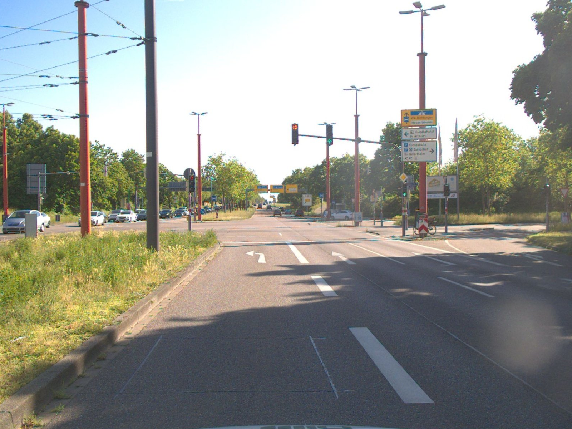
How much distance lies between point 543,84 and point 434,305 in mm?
17023

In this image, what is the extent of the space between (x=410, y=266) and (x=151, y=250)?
284 inches

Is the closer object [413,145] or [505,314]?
[505,314]

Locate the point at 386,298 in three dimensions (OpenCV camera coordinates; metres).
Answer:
(1.80, 1.43, 10.39)

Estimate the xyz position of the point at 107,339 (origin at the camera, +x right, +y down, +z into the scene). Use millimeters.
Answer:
(-1934, 1292, 6226)

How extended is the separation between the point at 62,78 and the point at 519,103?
19328mm

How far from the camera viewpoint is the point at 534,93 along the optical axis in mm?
23585

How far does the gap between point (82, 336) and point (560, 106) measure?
22130 millimetres

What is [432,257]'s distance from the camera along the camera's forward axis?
19.0 m

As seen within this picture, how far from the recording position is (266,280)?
12.7m

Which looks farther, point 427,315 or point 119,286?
point 119,286

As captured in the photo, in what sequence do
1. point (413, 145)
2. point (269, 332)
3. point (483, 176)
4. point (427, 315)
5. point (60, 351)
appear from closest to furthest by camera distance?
point (60, 351) < point (269, 332) < point (427, 315) < point (413, 145) < point (483, 176)

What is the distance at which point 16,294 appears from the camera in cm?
825

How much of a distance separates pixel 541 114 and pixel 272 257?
47.4ft

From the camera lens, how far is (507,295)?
10641 mm

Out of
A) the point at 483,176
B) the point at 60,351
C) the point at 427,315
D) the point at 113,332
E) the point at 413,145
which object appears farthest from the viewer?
the point at 483,176

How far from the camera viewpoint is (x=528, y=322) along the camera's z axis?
8.16 meters

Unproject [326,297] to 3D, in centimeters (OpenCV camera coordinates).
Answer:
(71, 141, 1028)

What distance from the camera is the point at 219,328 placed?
751 centimetres

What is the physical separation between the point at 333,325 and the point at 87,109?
2001 cm

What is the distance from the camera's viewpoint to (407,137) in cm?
3344

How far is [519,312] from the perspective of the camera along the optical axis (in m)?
8.77

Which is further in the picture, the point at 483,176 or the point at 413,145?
the point at 483,176
